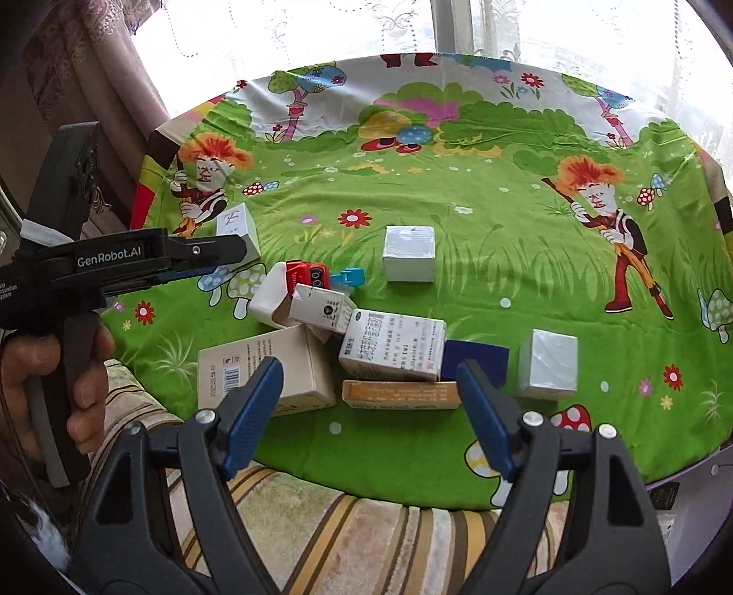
distance the surface at (x=191, y=303) to the surface at (x=406, y=347): 24.9 cm
the surface at (x=167, y=410) range from camera: 20.7 cm
the surface at (x=354, y=383) distance from lens: 18.2 cm
measured distance the surface at (x=371, y=317) to the surface at (x=354, y=383): 4.8 cm
nearer to lens (the surface at (x=406, y=347) / the surface at (x=423, y=142)): The surface at (x=406, y=347)
the surface at (x=191, y=303) range from camera: 27.7 cm
